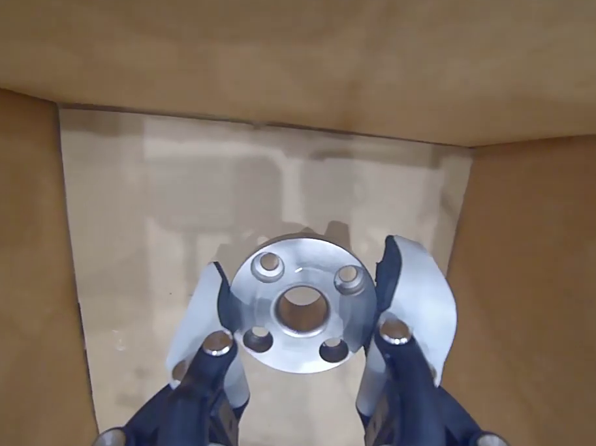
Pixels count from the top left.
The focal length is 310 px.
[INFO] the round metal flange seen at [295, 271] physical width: 4.9 centimeters
